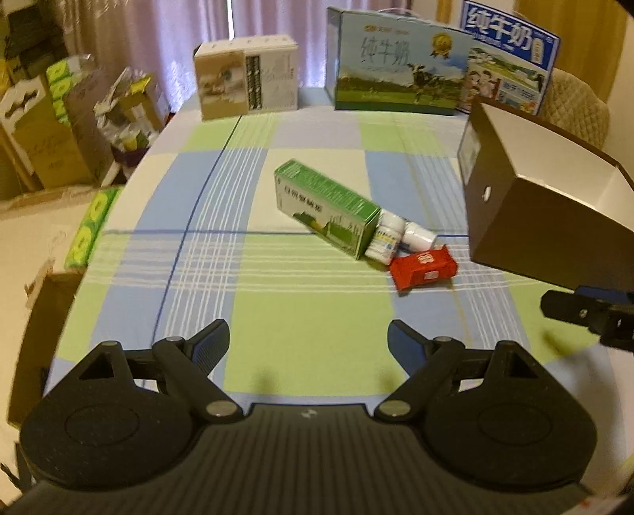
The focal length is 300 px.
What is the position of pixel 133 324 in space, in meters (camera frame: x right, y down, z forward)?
(-0.170, 0.068, 0.243)

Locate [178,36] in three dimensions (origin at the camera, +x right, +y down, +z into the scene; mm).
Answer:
(-641, -1060, 1046)

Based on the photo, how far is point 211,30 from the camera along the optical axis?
104.8cm

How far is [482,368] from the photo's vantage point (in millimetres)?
84

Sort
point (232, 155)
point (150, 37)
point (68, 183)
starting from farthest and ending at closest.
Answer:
point (150, 37) → point (68, 183) → point (232, 155)

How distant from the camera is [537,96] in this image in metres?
0.430

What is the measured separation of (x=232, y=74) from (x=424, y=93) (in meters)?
0.372

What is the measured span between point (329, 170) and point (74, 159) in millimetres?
946

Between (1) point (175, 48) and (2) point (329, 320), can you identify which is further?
(1) point (175, 48)

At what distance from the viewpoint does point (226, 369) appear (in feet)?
0.734

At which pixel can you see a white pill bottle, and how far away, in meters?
(383, 238), 0.278 meters

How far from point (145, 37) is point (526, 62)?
1563 millimetres

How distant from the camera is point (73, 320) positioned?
0.236 meters

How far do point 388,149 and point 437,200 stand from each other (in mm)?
128

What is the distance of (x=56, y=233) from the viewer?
0.682m

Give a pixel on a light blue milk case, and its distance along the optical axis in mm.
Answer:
[396, 63], 449 mm

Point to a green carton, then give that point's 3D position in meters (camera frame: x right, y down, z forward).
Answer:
(325,206), at (0.015, -0.045, 0.280)

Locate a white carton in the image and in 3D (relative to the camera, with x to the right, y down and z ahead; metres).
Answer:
(248, 77), at (-0.107, -0.305, 0.442)

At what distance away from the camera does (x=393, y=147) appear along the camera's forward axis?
0.443 metres

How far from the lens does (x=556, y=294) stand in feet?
0.478

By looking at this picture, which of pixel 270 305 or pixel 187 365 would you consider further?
pixel 270 305

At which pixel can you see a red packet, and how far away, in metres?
(423, 267), 0.263 metres

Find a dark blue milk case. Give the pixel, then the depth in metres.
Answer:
(511, 60), 0.412 metres
